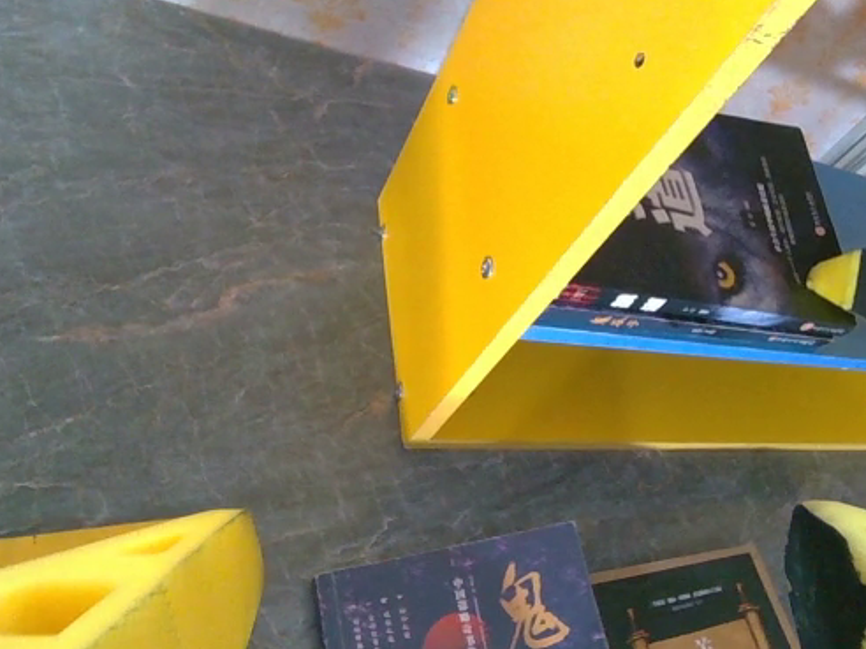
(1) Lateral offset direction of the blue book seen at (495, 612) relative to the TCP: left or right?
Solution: Left, as far as I can tell.
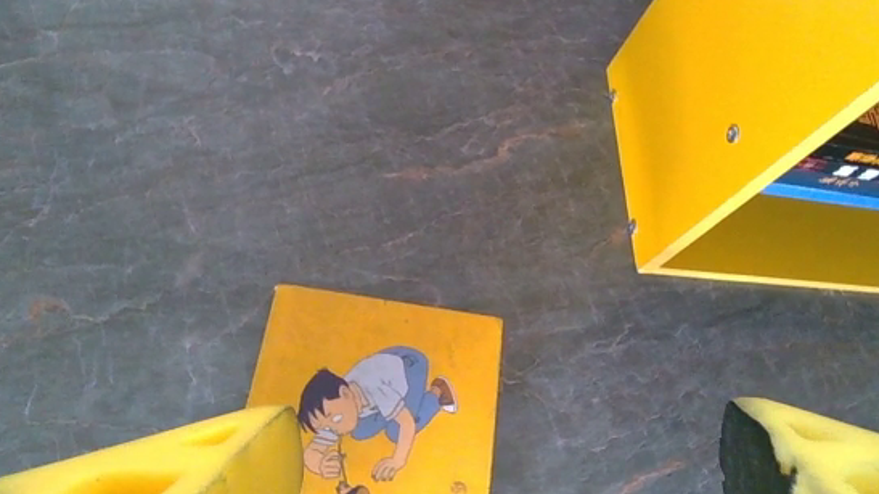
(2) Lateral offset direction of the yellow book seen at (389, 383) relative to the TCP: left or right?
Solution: Left, as far as I can tell.
